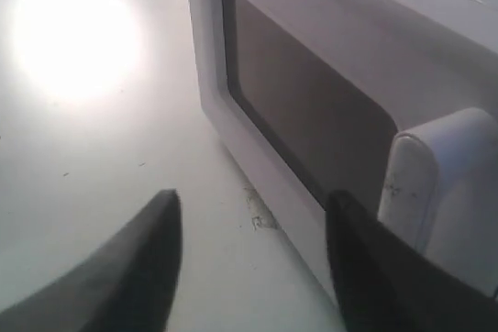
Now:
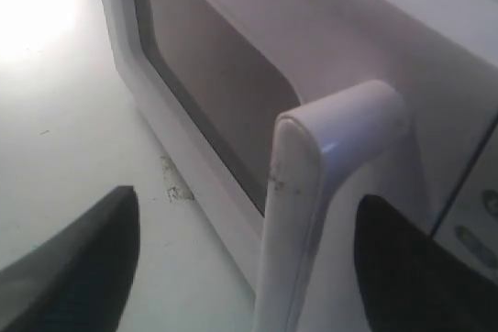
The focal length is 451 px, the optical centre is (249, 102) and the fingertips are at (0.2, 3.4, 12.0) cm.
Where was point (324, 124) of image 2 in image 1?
[435, 140]
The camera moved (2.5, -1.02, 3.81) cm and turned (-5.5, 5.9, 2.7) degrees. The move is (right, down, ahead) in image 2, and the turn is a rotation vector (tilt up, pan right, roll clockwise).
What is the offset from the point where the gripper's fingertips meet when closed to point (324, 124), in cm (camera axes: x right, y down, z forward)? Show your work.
In image 1: (435, 140)
Lens distortion: small
Corrected for the turn = (435, 140) rotated by (5.5, -5.9, -2.7) degrees = (383, 89)
Parallax in x = 383 - 324 = 59 px
Pixels from centre = 383 - 249 = 134 px
Depth = (focal length * move right - pixels from centre * move ahead) / parallax = (451 * 2.5 - 134 * 3.81) / 59 = (1127.5 - 510.54) / 59 = 616.96 / 59 = 10.5 cm
Right of the camera = (x - centre x) * depth / focal length = (324 - 249) * 10.5 / 451 = 1.7 cm
Down from the camera = (y - centre y) * depth / focal length = (124 - 102) * 10.5 / 451 = 0.5 cm
From the fingertips = (right, down, depth) - fingertips = (1.7, 0.5, 10.5) - (0.2, 3.4, 12.0) = (1.5, -2.9, -1.5) cm
Is that point where the fingertips would close? no
